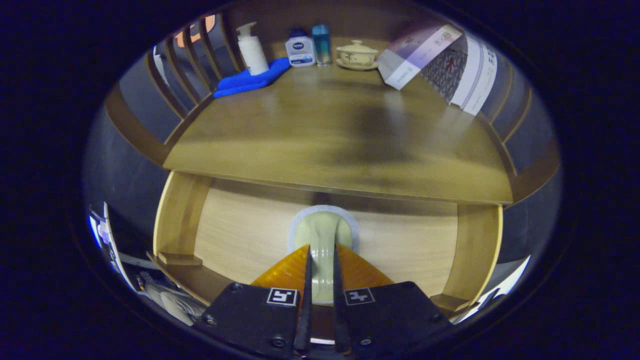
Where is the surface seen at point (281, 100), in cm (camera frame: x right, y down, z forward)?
(-6.2, -13.4, 19.7)

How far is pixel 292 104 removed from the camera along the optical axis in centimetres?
18.8

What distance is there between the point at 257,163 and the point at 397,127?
15.4 centimetres

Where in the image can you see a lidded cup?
[356, 54]

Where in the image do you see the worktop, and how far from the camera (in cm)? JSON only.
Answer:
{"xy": [340, 145], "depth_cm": 14.7}

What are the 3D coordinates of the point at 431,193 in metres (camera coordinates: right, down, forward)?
(0.093, 0.011, 0.118)

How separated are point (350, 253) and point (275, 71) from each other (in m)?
0.369

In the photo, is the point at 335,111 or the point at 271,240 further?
the point at 271,240

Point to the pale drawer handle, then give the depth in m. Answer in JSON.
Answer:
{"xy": [322, 240], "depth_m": 0.136}

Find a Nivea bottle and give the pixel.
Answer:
[300,47]

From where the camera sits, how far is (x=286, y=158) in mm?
145

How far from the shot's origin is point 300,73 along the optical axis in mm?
252

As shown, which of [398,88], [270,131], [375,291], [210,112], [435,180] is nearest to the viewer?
[375,291]

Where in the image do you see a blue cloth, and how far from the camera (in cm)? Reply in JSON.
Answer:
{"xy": [250, 80], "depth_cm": 22.0}

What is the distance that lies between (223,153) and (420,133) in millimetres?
226

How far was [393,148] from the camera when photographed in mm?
142

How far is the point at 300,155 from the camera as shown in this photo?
0.477 ft

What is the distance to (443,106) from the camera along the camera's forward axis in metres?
0.179

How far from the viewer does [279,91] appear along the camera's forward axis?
21.4 cm

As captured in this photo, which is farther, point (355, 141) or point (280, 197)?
point (280, 197)

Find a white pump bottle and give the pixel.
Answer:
[251,49]

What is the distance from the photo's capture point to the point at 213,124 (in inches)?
7.52

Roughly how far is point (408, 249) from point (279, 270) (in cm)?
18.8
